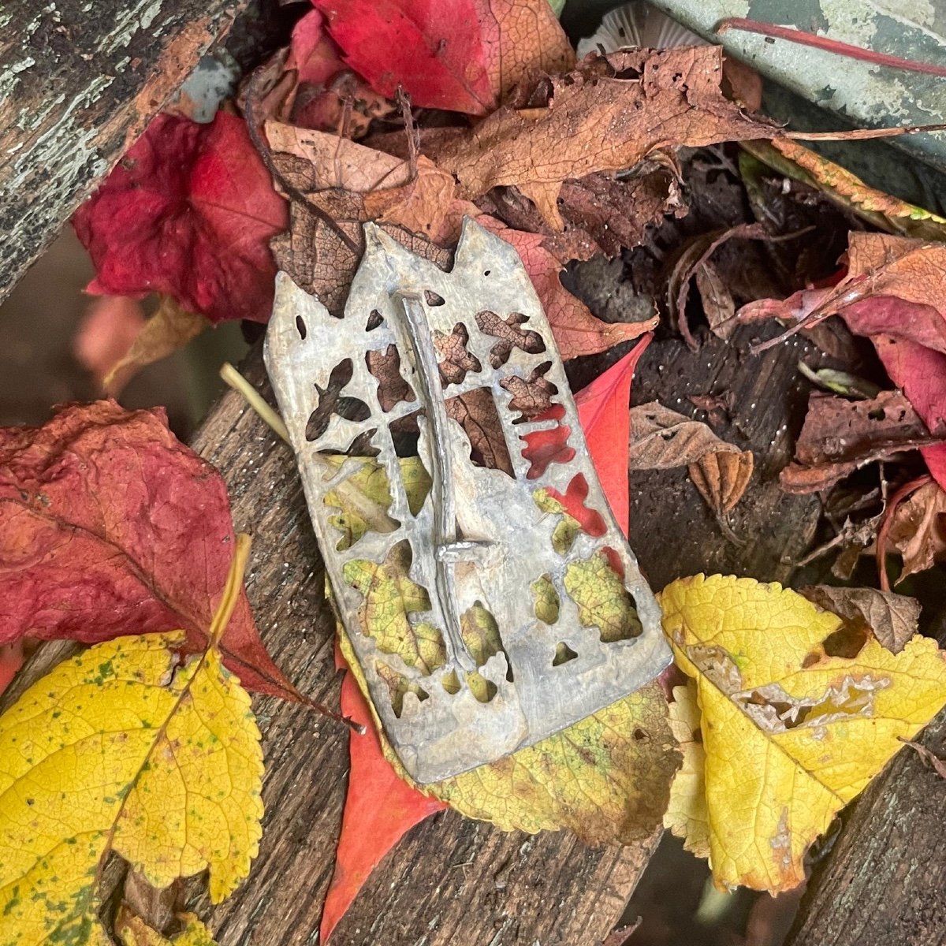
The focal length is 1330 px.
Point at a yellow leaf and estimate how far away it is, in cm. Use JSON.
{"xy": [562, 765], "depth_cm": 14.4}
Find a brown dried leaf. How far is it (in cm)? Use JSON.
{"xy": [601, 123], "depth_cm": 13.9}
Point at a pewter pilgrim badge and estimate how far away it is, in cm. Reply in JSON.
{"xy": [463, 507], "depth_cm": 14.2}
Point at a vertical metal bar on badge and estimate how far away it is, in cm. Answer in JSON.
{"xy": [438, 477], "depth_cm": 14.0}
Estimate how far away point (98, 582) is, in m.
0.139
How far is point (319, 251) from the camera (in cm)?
14.1
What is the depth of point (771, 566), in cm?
15.8
